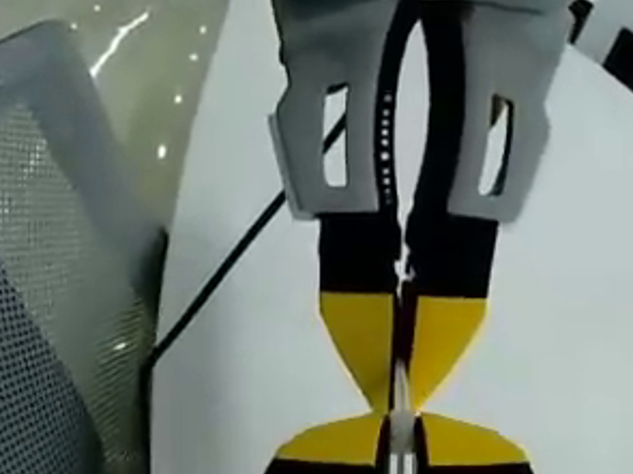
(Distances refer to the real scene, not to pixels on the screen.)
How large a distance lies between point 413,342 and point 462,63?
0.088m

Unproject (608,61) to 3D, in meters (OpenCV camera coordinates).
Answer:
(1.666, -1.012, 2.093)

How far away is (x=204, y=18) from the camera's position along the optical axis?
2749 mm

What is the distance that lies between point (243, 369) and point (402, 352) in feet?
0.441

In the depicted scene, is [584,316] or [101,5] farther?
[101,5]

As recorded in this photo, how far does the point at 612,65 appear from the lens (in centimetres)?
205.9

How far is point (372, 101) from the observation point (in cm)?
12.7

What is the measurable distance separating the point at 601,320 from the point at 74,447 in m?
0.404

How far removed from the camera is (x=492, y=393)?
271mm

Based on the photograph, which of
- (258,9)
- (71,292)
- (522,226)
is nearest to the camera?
(71,292)

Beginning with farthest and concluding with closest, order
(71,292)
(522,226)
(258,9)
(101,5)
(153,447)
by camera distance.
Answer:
(101,5) → (258,9) → (522,226) → (71,292) → (153,447)

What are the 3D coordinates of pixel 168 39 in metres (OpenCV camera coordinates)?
(-0.914, -1.122, 2.407)

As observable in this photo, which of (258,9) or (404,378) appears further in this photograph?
(258,9)

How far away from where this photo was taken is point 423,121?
21.12 inches

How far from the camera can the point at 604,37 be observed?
2.300 meters

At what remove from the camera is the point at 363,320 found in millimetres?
139

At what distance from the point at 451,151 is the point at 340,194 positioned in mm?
36

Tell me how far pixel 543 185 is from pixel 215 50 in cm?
44.8

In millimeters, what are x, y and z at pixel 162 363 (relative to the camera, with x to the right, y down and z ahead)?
(-89, 72, 241)

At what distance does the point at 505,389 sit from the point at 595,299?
163 millimetres

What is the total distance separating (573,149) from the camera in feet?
2.011

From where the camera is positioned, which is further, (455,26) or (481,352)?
(481,352)

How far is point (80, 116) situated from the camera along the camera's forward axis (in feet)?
0.797
